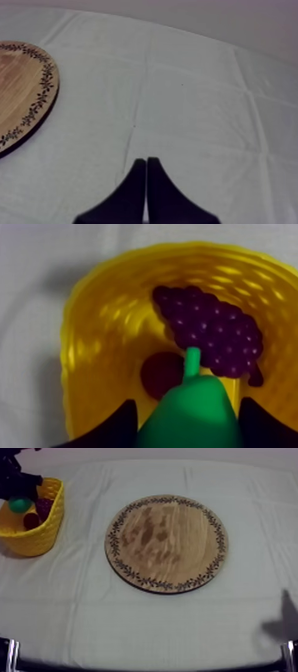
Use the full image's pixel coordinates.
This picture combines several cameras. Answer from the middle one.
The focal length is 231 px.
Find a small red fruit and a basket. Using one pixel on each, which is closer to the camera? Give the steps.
Small red fruit: at (161, 373), depth ≈ 21.9 cm
Basket: at (102, 283), depth ≈ 15.7 cm
Comparison: 15.7 < 21.9
Closer to the camera: basket
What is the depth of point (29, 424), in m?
0.27
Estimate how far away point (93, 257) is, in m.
0.25
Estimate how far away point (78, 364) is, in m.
0.16
